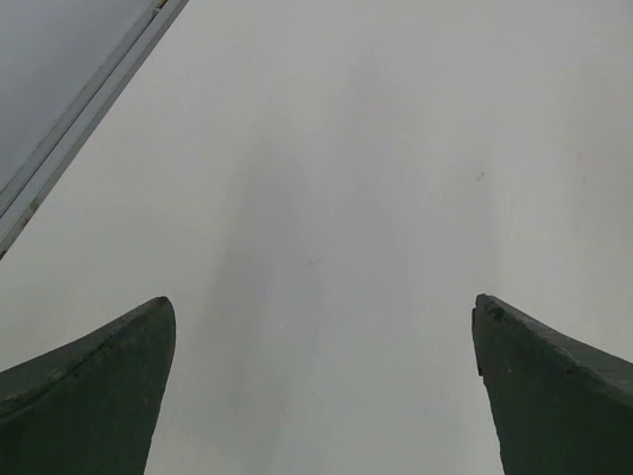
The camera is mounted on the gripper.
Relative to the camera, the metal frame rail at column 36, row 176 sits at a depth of 13.4 inches.
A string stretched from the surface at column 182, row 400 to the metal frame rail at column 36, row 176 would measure 7.9 inches.
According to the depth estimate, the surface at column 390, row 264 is 10.8 inches from the camera.
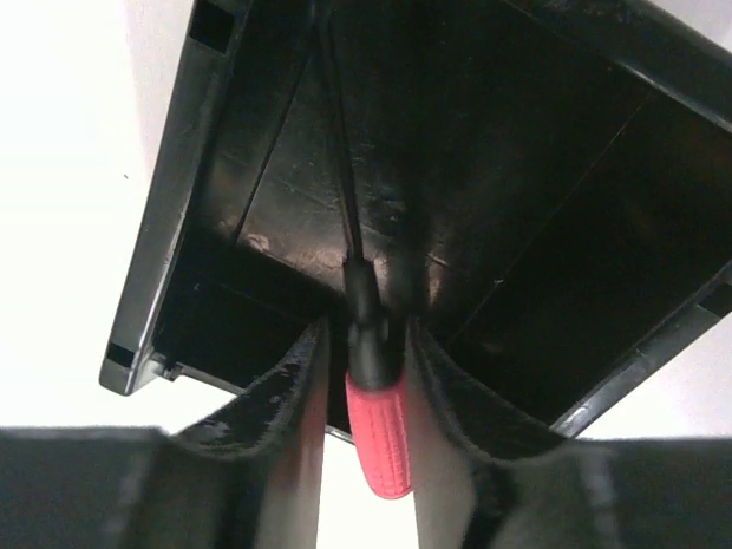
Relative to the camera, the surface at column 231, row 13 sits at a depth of 3.8 inches.
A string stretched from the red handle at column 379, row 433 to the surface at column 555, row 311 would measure 2.6 inches.
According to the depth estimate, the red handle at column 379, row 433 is 6.2 inches from the camera.
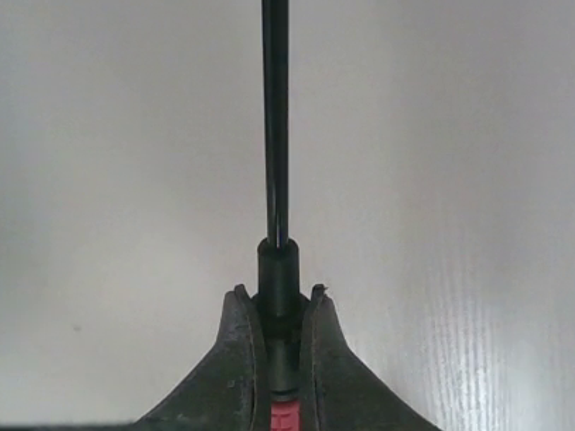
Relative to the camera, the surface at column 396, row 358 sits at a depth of 13.3 inches.
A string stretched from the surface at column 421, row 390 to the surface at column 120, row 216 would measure 7.7 inches.
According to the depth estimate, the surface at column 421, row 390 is 13.7 inches from the camera.
